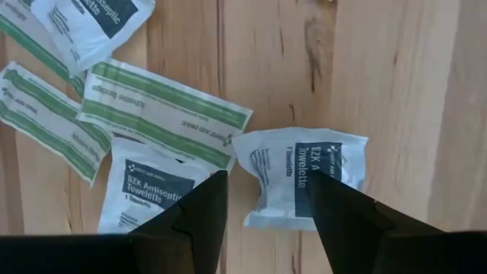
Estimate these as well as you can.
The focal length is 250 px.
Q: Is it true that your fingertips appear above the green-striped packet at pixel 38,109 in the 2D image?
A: No.
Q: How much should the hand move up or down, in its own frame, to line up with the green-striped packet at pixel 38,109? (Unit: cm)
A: Up: 2.3 cm.
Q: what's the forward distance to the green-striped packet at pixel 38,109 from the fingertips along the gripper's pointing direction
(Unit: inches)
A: ~1.3 in.
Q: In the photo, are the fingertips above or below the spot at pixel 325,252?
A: Above.
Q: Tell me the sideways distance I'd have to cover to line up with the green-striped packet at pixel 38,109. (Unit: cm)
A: Left: 12.3 cm.
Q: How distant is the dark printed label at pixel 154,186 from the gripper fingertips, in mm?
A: ~59 mm.
